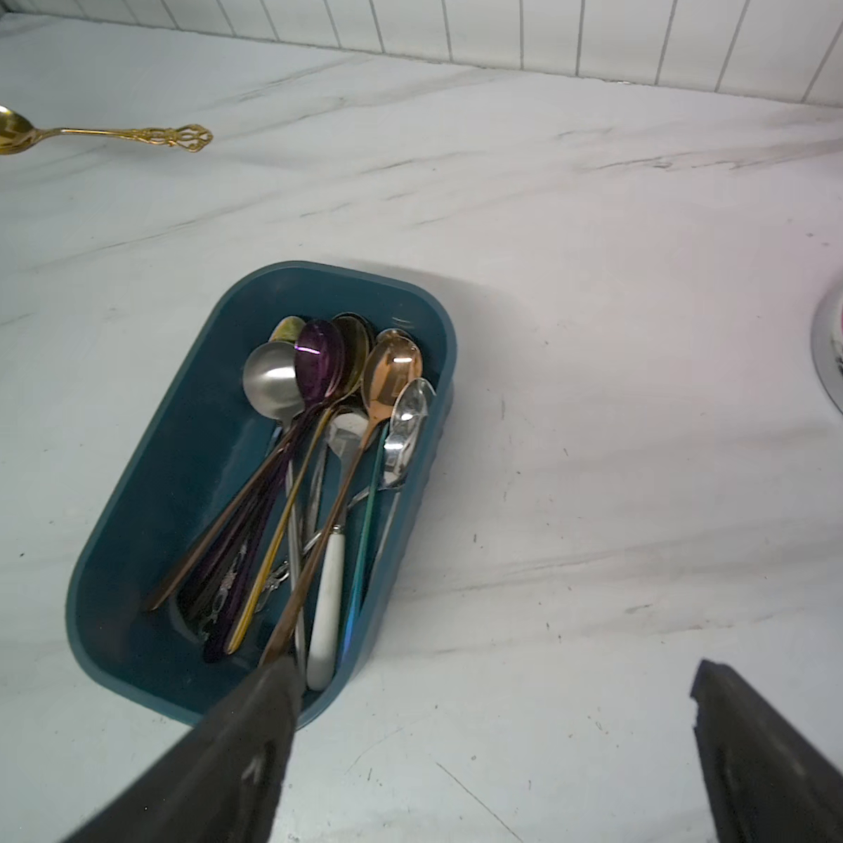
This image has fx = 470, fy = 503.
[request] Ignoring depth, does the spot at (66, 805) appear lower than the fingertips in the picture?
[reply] yes
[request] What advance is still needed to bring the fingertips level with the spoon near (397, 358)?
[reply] 24 centimetres
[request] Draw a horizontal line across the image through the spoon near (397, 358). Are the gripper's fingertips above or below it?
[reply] below
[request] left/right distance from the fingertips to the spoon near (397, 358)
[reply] 7 centimetres left
